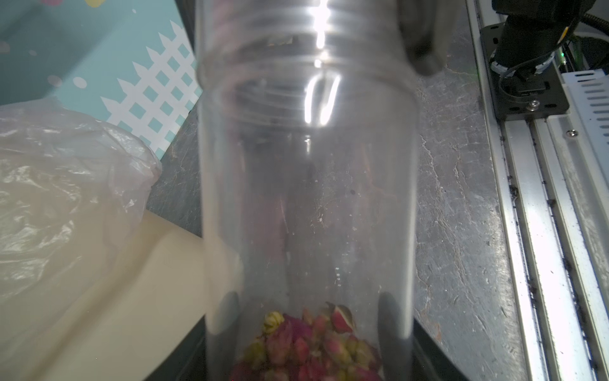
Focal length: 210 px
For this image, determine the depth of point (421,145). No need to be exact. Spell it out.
three hundred nineteen millimetres

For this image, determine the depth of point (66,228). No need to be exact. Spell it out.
one hundred nineteen millimetres

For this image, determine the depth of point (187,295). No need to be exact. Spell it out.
two hundred twenty-seven millimetres

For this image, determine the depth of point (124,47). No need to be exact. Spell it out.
five hundred thirty-two millimetres

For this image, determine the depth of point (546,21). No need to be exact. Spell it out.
two hundred thirty-eight millimetres

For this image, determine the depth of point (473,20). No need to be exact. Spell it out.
three hundred eighty-nine millimetres

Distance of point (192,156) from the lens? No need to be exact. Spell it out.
five hundred twenty-four millimetres

